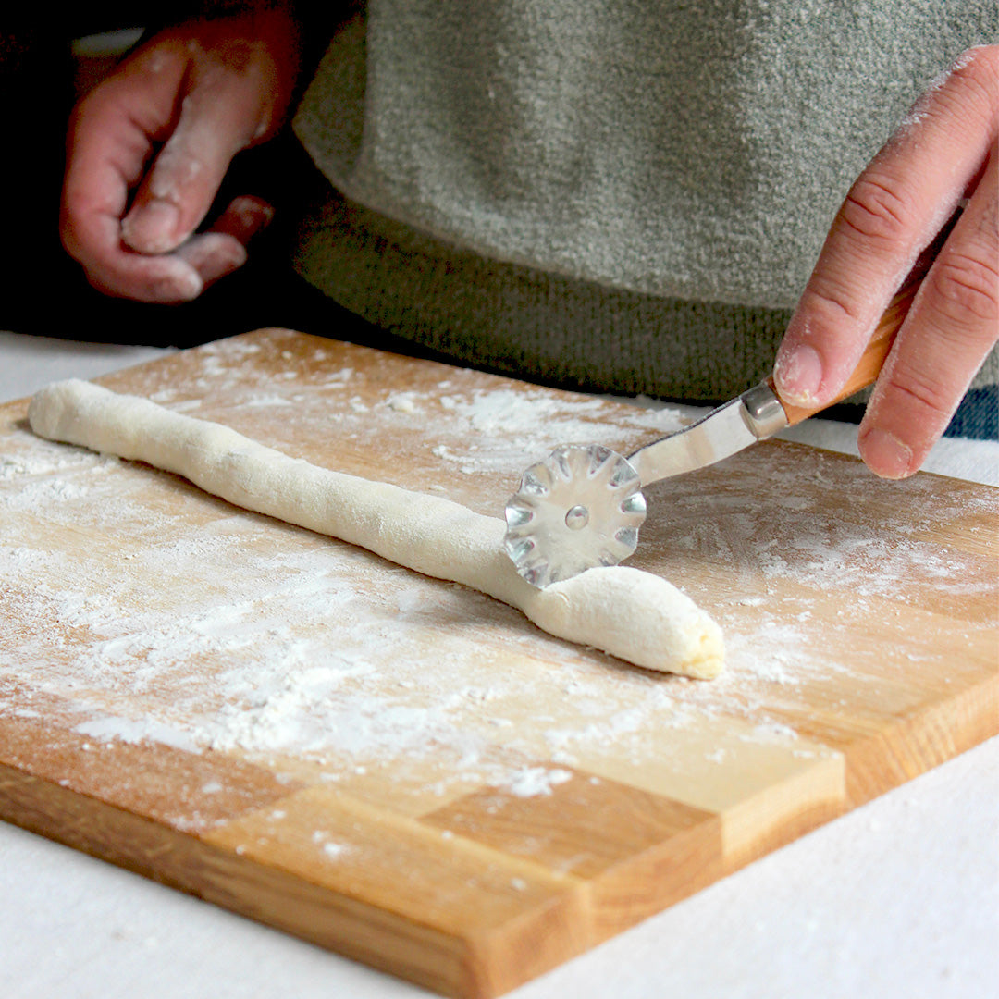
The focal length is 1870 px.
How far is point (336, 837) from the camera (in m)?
0.379
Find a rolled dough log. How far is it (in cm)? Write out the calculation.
Location: (388, 528)
Endpoints: (38, 394), (722, 653)
Size in pixels = √((722 − 38)² + (653 − 394)²) = 731 px
Real size ≈ 19.3 cm
Distance = focal length × real size / size in pixels = 1870 × 19.3 / 731 = 49.4 cm
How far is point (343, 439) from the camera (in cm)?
57.8
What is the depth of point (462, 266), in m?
0.654
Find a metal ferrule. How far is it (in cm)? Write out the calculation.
Location: (763, 411)
Endpoints: (756, 387), (771, 436)
Size in pixels = √((771 − 756)² + (436 − 387)²) = 51 px
Real size ≈ 1.2 cm
Distance = focal length × real size / size in pixels = 1870 × 1.2 / 51 = 44.0 cm
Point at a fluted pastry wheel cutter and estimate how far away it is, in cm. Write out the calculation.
Location: (610, 484)
Endpoints: (508, 552), (924, 271)
Size in pixels = √((924 − 508)² + (552 − 271)²) = 502 px
Real size ≈ 12.3 cm
Distance = focal length × real size / size in pixels = 1870 × 12.3 / 502 = 45.8 cm
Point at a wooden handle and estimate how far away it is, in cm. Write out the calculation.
Location: (869, 353)
Endpoints: (791, 425), (925, 272)
Size in pixels = √((925 − 791)² + (425 − 272)²) = 203 px
Real size ≈ 5.0 cm
Distance = focal length × real size / size in pixels = 1870 × 5.0 / 203 = 46.1 cm
